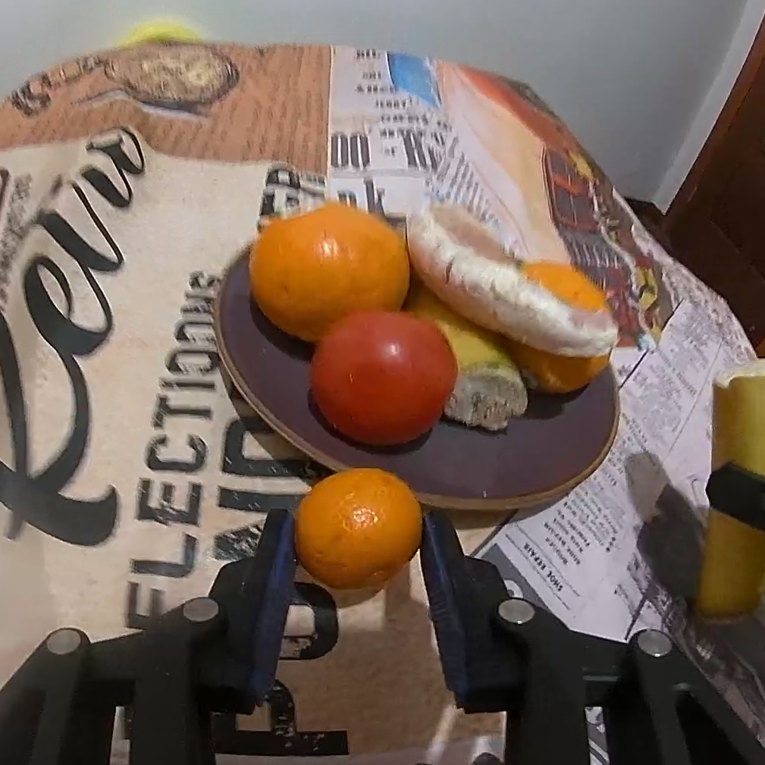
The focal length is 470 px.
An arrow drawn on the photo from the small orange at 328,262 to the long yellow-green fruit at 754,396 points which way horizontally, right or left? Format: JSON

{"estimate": "right"}

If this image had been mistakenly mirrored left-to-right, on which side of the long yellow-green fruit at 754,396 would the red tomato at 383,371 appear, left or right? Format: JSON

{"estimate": "right"}

